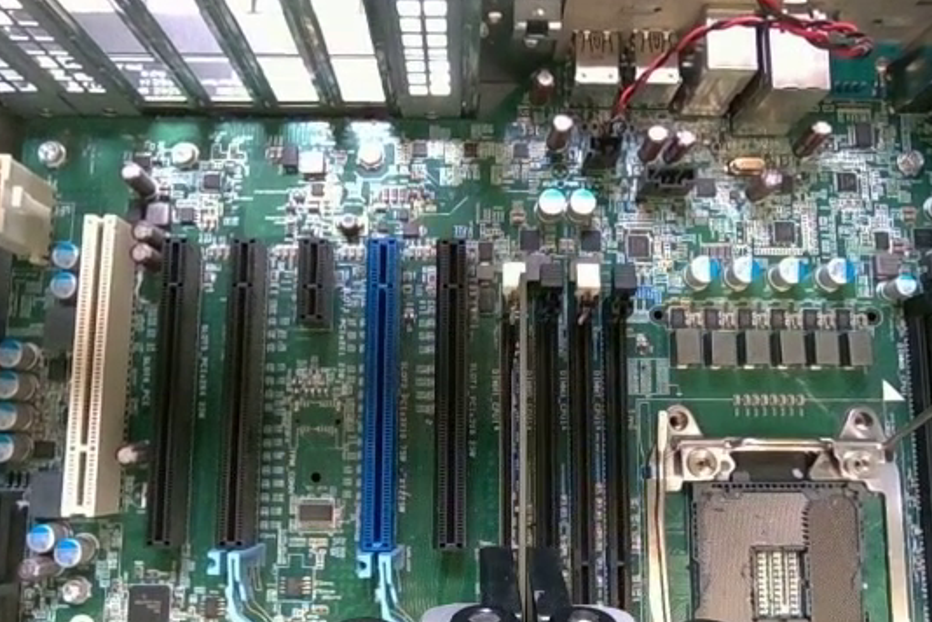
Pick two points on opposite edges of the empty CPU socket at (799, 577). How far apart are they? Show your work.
Physical size ≈ 4.9 cm
Endpoints: (696, 581), (861, 575)
Size in the image = sqrt((861 - 696)^2 + (581 - 575)^2) = 165 px
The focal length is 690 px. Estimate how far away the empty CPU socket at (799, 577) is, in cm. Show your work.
Distance from the camera = focal length * physical size / size in the image = 690 * 4.9 / 165 = 20.5 cm
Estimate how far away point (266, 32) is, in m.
0.18
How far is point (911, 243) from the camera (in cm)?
21.3
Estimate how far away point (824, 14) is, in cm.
19.3
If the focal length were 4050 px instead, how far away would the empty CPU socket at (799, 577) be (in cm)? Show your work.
Distance from the camera = focal length * physical size / size in the image = 4050 * 4.9 / 165 = 120.3 cm
